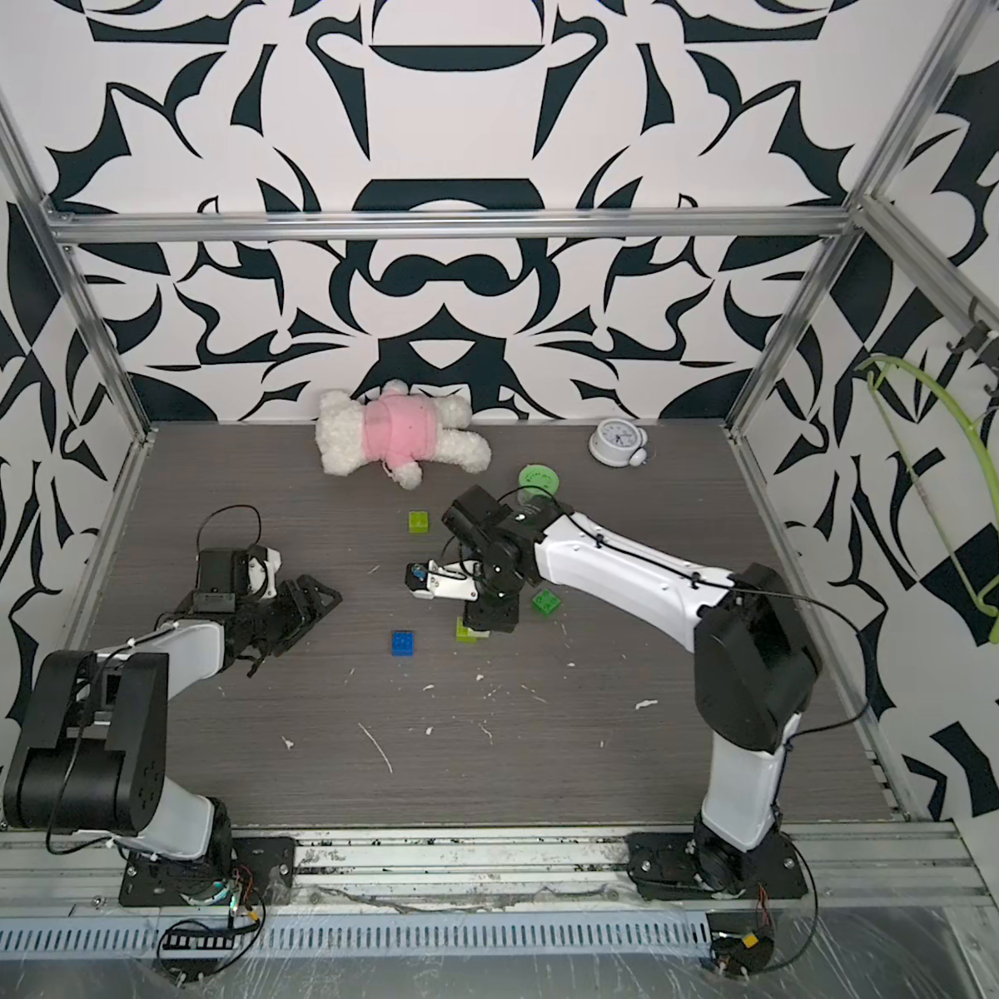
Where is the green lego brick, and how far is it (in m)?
(544, 603), 0.968 m
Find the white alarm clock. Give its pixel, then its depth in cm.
(613, 441), 115.9 cm
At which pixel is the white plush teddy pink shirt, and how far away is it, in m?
(401, 431), 1.096 m
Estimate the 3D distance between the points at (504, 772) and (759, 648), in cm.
42.3
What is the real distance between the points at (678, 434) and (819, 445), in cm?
24.8
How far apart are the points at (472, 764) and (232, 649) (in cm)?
36.3
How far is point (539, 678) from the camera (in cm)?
91.0
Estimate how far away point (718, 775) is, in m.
0.610
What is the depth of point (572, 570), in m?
0.612
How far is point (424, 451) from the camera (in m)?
1.114
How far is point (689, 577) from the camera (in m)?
0.536
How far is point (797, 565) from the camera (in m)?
1.093
